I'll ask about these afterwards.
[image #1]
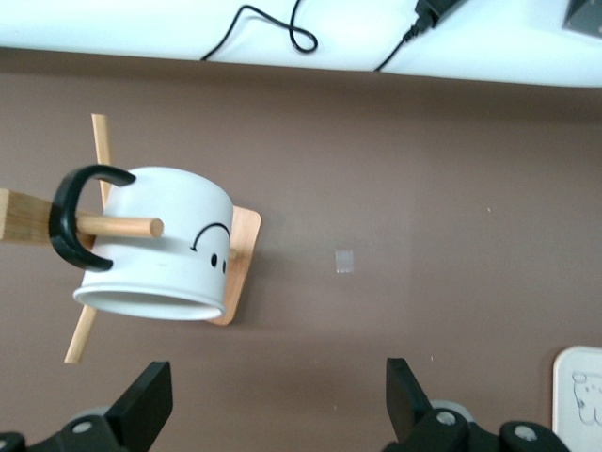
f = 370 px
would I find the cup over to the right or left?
left

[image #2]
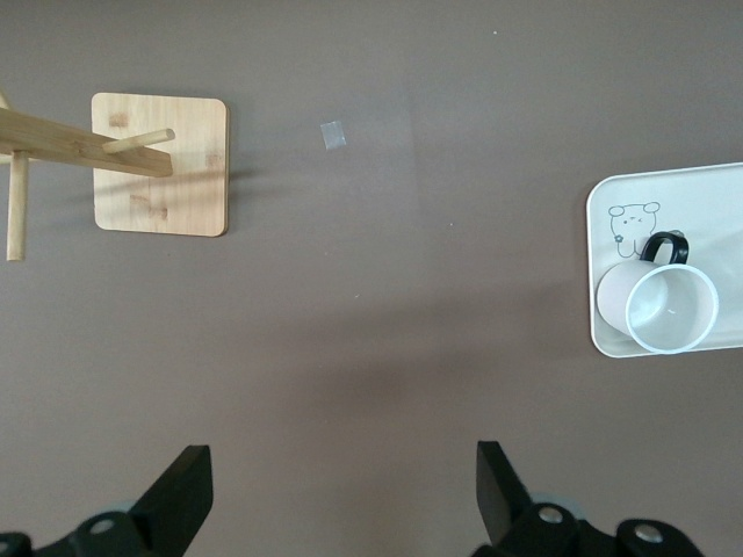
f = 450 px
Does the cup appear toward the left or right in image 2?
right

